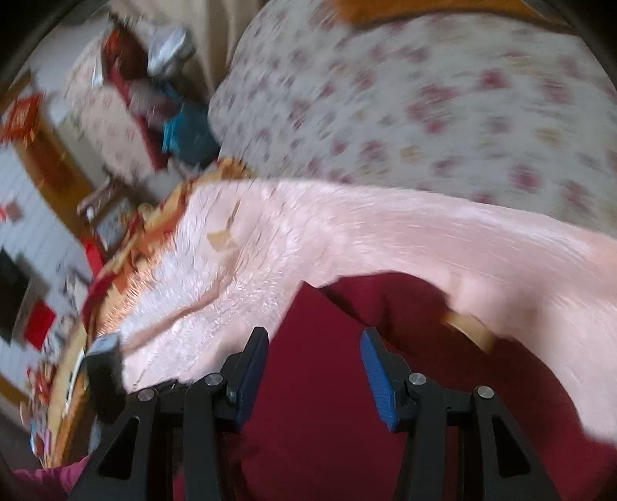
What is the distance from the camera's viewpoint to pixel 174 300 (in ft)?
1.185

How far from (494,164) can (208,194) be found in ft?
1.522

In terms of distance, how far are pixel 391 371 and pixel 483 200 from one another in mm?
216

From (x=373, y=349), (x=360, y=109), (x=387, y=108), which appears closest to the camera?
(x=373, y=349)

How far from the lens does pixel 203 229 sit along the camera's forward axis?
40.7cm

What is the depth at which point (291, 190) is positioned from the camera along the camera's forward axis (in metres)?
0.375

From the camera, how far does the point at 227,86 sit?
0.473 metres

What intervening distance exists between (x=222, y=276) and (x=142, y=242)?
27.4cm

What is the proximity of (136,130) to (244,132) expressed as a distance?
38.24 inches

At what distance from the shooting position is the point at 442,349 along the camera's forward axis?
7.13 inches

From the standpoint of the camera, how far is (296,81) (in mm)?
322

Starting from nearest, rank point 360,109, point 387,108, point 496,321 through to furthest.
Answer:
point 496,321 → point 387,108 → point 360,109

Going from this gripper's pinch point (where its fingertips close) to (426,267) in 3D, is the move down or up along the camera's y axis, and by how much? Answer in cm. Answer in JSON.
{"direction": "up", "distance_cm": 4.2}

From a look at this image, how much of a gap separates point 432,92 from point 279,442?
38.4 cm

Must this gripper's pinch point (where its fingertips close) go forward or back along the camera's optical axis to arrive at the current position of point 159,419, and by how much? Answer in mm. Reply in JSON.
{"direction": "back", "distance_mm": 72}

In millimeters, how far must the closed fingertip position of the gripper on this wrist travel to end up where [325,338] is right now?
88

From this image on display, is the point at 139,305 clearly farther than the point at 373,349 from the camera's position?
Yes

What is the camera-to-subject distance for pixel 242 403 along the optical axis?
0.071 metres

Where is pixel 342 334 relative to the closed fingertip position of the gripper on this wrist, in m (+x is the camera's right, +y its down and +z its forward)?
(0.028, 0.020, 0.081)

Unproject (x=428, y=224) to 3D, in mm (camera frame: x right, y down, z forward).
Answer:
(123, -50, 223)

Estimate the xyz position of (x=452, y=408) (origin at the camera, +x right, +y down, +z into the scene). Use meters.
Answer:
(0.050, 0.048, 0.062)

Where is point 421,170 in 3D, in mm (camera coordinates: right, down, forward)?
(128, -118, 235)

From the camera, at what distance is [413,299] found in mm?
215

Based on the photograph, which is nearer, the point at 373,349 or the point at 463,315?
the point at 373,349

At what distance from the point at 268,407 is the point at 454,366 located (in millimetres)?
165

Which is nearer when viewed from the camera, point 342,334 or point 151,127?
point 342,334

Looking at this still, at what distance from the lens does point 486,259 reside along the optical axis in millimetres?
188
